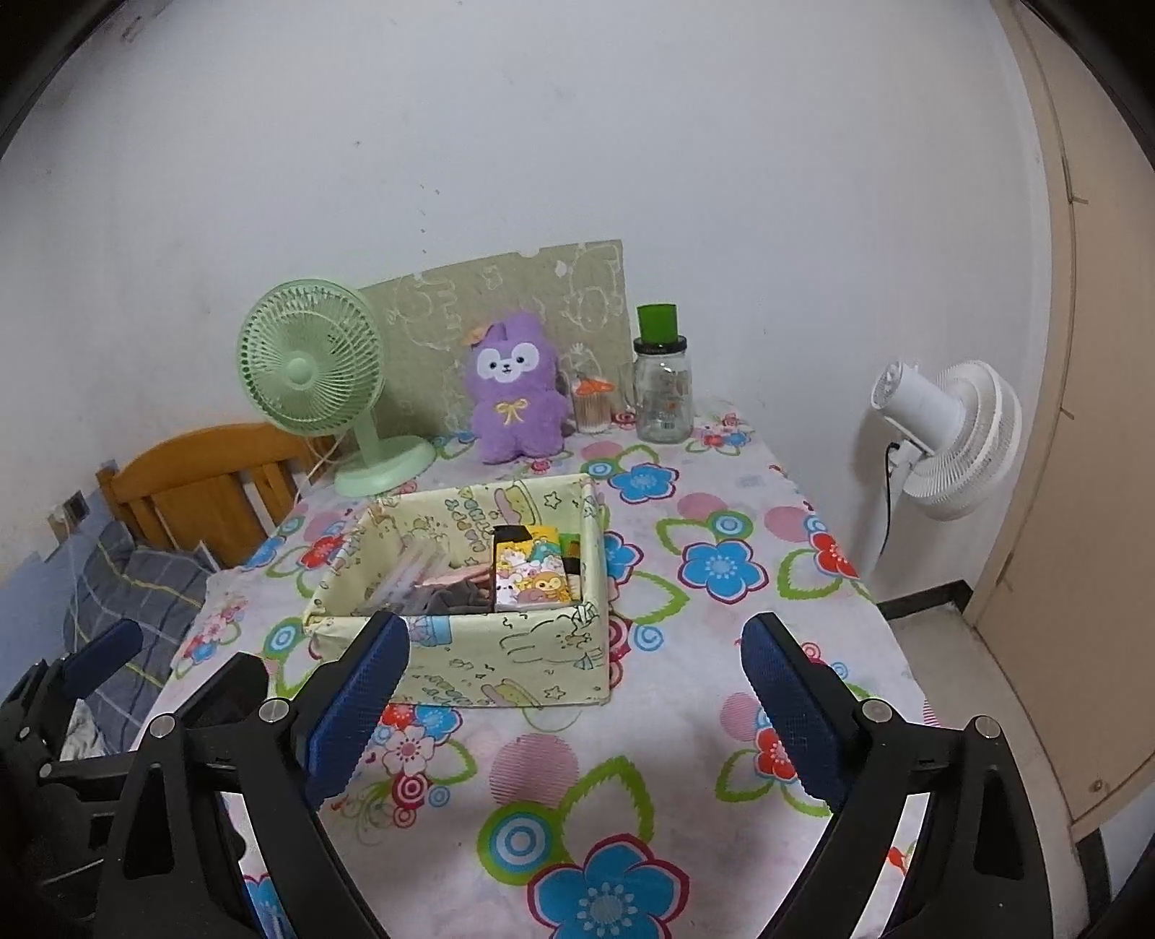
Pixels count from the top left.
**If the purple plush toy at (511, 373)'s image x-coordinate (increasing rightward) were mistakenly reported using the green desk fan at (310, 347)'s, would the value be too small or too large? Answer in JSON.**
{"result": "too small"}

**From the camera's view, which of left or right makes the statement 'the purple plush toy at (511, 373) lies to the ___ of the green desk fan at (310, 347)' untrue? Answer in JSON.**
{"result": "left"}

